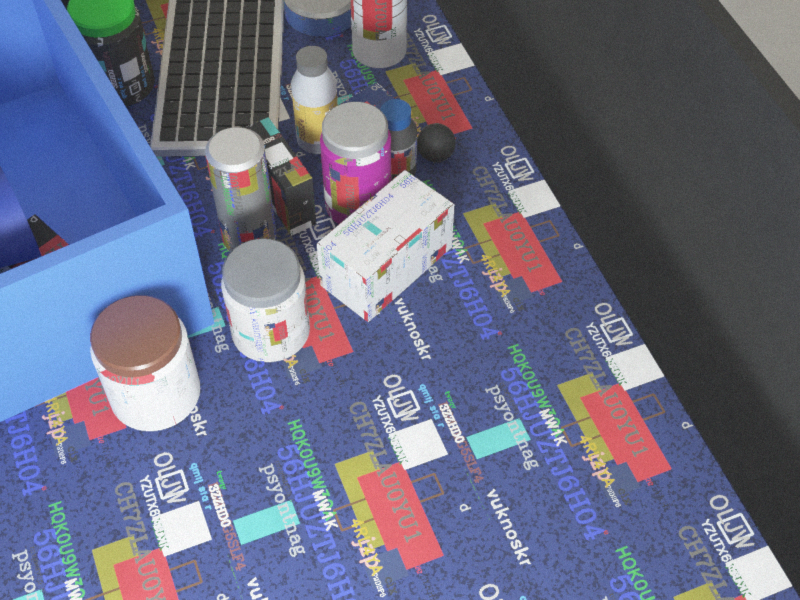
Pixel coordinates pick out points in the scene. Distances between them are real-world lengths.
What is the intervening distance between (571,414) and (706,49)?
355mm

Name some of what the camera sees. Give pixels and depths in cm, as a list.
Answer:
- jar [145,362]: 96.7 cm

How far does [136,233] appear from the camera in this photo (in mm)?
964

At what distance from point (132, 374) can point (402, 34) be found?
517 millimetres

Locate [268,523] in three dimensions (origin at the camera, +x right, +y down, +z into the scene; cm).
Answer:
(-11.0, 18.8, 100.0)

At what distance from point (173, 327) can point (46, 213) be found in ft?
0.918

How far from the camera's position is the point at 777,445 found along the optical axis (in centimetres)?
119.2

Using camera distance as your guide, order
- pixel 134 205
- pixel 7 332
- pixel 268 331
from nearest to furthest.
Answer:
pixel 7 332, pixel 268 331, pixel 134 205

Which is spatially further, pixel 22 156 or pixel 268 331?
pixel 22 156

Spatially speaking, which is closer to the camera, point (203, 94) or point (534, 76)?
point (203, 94)

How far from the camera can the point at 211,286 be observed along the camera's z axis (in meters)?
1.138

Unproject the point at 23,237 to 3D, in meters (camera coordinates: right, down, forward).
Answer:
(-0.316, -0.052, 1.000)

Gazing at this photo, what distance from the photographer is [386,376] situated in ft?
3.548

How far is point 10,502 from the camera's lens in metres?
1.011

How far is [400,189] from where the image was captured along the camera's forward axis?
1.119 meters

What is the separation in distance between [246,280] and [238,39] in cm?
40.1

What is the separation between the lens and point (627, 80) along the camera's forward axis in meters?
1.255

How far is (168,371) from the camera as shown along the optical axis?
0.985 metres
